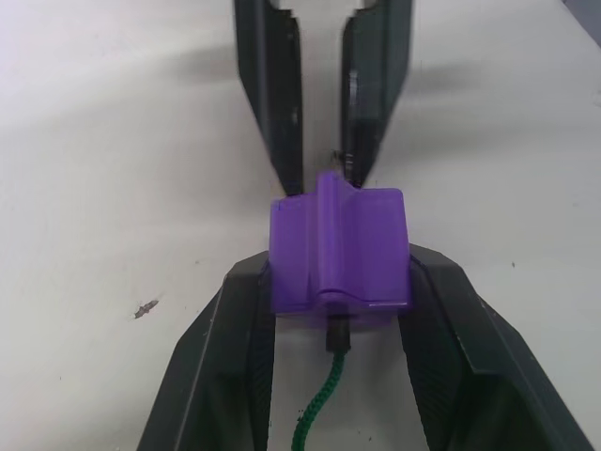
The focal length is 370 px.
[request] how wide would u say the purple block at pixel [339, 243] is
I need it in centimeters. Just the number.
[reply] 3.1
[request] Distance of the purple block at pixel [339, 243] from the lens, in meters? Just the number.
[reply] 0.077
